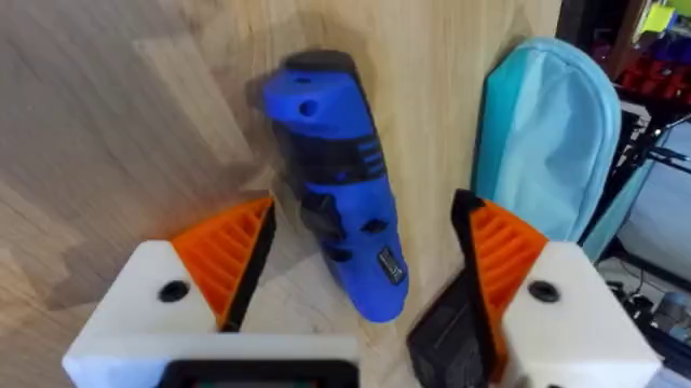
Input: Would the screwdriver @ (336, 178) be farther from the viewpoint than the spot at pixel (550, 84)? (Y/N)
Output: N
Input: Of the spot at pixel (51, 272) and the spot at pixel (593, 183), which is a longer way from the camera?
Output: The spot at pixel (593, 183)
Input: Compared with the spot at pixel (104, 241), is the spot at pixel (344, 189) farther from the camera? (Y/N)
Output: Y
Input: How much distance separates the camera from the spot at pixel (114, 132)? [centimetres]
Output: 13.6cm
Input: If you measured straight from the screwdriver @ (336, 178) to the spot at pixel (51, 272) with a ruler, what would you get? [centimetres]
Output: 11.2cm
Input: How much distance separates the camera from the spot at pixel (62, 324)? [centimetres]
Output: 15.2cm
